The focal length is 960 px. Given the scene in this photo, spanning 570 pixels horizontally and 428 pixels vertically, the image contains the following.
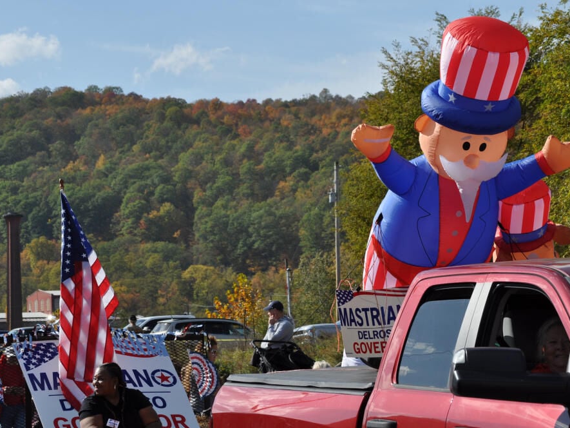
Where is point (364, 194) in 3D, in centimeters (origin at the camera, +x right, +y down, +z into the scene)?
(276, -66, 3321)

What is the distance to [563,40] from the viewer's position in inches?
786

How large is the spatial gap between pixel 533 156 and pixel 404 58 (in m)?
24.4

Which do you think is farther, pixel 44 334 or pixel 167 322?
pixel 167 322

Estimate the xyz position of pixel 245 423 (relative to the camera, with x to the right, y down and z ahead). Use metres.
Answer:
(-0.21, 1.13, 5.17)

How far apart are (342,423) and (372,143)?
515 centimetres

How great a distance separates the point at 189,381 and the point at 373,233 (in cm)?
308

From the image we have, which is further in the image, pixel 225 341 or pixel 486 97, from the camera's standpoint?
pixel 225 341

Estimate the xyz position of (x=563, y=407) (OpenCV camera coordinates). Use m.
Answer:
(0.98, 0.68, 3.40)

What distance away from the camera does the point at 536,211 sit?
10.8 meters

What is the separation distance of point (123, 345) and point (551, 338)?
251 inches

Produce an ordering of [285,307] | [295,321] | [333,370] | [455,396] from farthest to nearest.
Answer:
[285,307], [295,321], [333,370], [455,396]

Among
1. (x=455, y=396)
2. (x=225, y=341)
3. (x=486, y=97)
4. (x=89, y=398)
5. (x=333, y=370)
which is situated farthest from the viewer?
(x=225, y=341)

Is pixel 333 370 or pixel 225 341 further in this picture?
pixel 225 341

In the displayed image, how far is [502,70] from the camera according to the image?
9121 millimetres

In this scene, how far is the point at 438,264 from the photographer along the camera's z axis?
9.62 meters

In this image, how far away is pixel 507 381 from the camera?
3.40m

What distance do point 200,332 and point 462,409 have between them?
8.00 m

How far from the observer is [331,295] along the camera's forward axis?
63593 mm

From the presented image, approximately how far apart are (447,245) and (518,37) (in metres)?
2.13

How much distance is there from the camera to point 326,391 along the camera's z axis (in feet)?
15.6

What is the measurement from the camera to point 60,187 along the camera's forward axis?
1049 cm

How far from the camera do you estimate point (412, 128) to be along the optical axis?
107 ft
